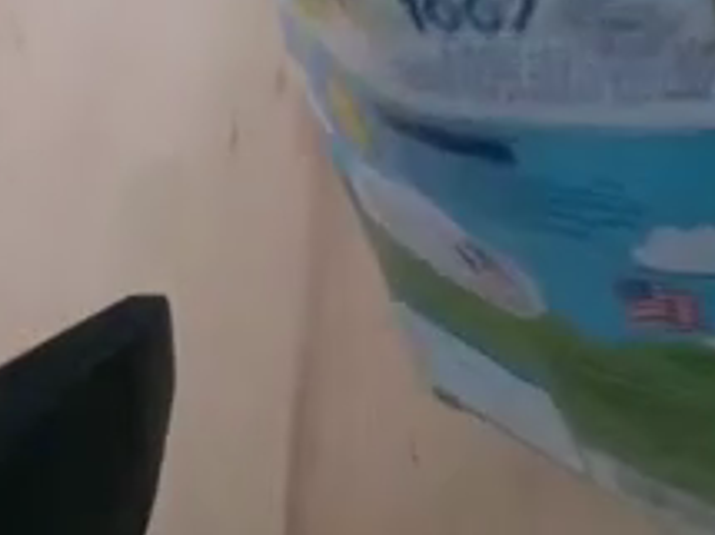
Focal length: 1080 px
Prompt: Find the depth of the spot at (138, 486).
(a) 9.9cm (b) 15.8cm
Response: (a) 9.9cm

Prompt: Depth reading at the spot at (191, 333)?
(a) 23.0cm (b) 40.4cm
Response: (a) 23.0cm

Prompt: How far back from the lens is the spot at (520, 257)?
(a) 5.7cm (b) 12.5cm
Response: (b) 12.5cm

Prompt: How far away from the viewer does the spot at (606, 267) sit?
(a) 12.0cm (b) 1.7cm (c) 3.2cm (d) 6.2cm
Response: (a) 12.0cm

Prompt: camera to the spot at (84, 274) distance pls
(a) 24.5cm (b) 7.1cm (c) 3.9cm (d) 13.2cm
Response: (a) 24.5cm

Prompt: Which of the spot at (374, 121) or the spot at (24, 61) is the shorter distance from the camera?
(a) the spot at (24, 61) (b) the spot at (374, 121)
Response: (b) the spot at (374, 121)

